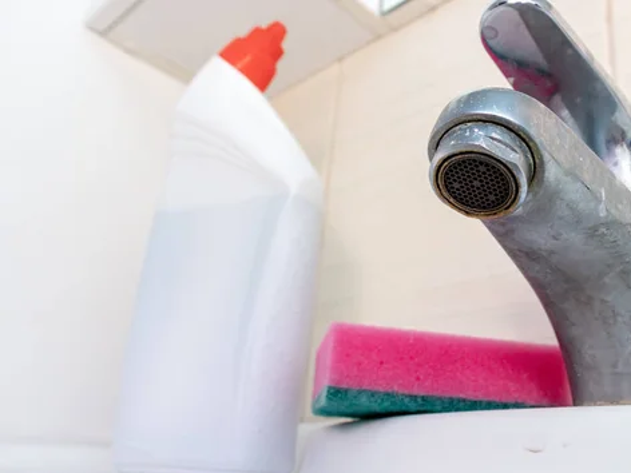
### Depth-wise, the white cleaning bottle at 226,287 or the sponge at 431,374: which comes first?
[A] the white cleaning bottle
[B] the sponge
B

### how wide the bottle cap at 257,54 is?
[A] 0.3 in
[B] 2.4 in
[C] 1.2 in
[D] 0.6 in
C

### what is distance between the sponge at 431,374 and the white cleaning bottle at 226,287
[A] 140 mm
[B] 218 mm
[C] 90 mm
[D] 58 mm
A

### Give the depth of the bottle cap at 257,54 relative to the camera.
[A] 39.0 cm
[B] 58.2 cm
B

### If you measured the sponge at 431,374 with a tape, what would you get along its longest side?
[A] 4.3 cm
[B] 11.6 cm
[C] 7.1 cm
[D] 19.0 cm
B

